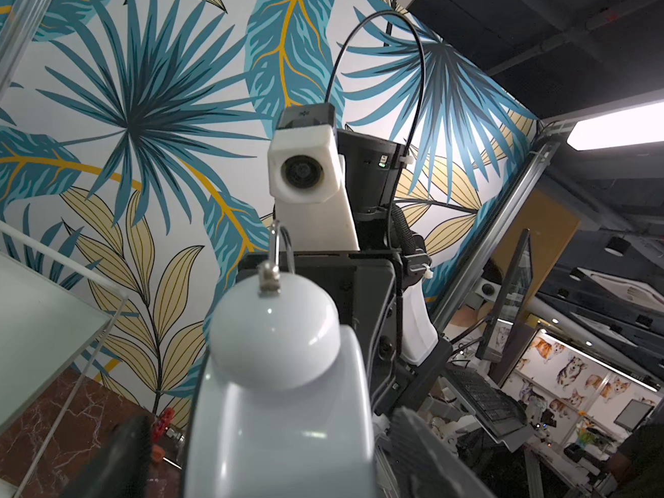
Q: what depth is the spot at (337, 79) at
Tell me briefly.
A: About 27.4 inches from the camera.
Q: From the camera, how far is the spot at (489, 257)? Answer in a sentence.
A: Its depth is about 32.9 inches.
Q: what depth is the spot at (397, 267) at
Tell me briefly.
A: About 8.4 inches.
Q: Quick one: the spot at (160, 392) nearer the lens than the spot at (89, 451)?
A: no
Q: In the actual world, the spot at (337, 79) is how far from the spot at (479, 249)? Tell me briefly.
A: ~18.2 inches
Q: how far between the spot at (89, 451) and the spot at (489, 257)
Tell me briefly.
A: 33.8 inches
Q: Which one's nearer, the spot at (100, 30) or the spot at (479, 249)? Answer in a sentence.
A: The spot at (100, 30) is closer.
